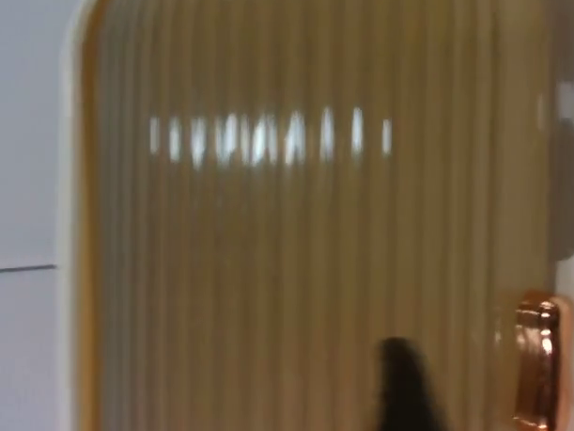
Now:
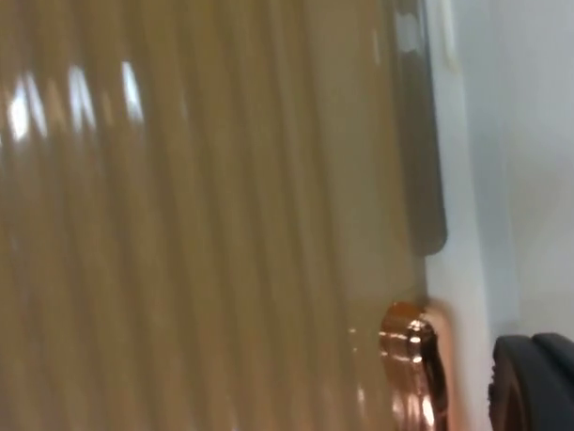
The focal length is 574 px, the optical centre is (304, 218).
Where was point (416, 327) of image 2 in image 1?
[547, 306]
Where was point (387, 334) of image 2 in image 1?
[523, 311]
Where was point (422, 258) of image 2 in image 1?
[554, 262]
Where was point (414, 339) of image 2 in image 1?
[545, 314]
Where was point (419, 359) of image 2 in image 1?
[547, 331]
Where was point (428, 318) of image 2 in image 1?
[557, 302]
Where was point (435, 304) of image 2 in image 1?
[561, 297]
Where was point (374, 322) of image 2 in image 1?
[513, 301]
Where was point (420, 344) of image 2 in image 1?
[548, 319]
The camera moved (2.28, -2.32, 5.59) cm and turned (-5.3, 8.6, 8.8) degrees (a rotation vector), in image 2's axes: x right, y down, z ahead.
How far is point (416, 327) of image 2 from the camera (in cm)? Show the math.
Same point in image 1: (547, 306)
Lens distortion: small
Without the rotation = (547, 306) rotated by (5.3, -8.6, -8.8) degrees = (456, 220)
Disparity in y = 220 - 327 = -107 px
Pixels from centre = 220 - 218 = 2 px
Depth = (focal length * move down - pixels from centre * move ahead) / disparity = (574 * (-2.32) - 2 * 5.59) / (-107) = (-1331.68 - 11.18) / (-107) = -1342.86 / (-107) = 12.6 cm
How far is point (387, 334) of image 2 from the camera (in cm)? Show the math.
Same point in image 1: (523, 311)
Lens distortion: small
Without the rotation = (523, 311) rotated by (5.3, -8.6, -8.8) degrees = (435, 228)
Disparity in y = 228 - 334 = -106 px
Pixels from centre = 228 - 218 = 10 px
Depth = (focal length * move down - pixels from centre * move ahead) / disparity = (574 * (-2.32) - 10 * 5.59) / (-106) = (-1331.68 - 55.9) / (-106) = -1387.58 / (-106) = 13.1 cm
